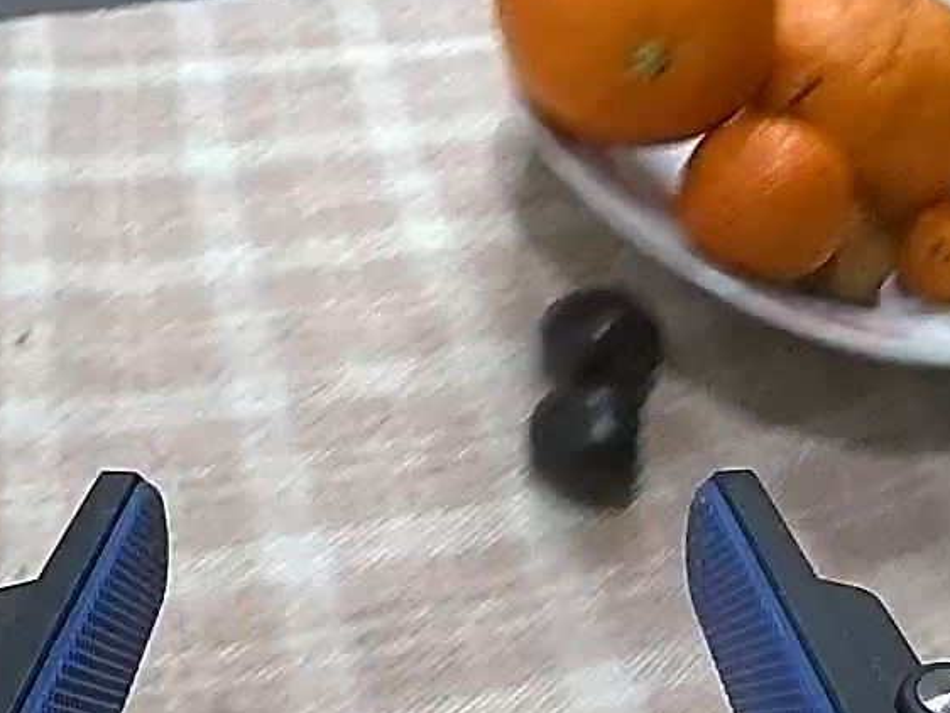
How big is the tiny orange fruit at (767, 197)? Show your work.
True span ≈ 3.4 cm
Edges: (732, 270), (805, 123)
Span in the image = √((805 - 732)² + (270 - 123)²) = 164 px
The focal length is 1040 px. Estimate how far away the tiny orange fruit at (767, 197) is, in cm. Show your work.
Distance from the camera = focal length · true span / span in the image = 1040 · 3.4 / 164 = 21.6 cm
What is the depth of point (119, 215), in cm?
24.6
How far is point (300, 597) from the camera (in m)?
0.18
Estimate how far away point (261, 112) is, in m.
0.28
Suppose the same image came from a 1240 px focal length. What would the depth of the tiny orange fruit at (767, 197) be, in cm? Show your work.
Distance from the camera = focal length · true span / span in the image = 1240 · 3.4 / 164 = 25.7 cm
